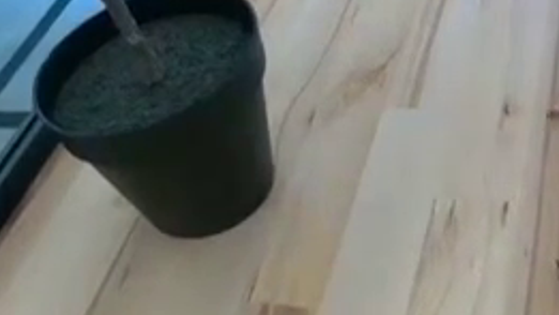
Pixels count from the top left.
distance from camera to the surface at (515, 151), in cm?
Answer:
about 38.6cm
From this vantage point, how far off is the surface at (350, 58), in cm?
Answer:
about 48.3cm
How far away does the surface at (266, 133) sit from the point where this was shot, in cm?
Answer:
about 39.3cm
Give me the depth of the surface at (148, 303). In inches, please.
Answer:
about 14.7in
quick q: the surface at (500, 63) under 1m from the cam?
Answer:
yep
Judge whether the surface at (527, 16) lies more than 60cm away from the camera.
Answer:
nope
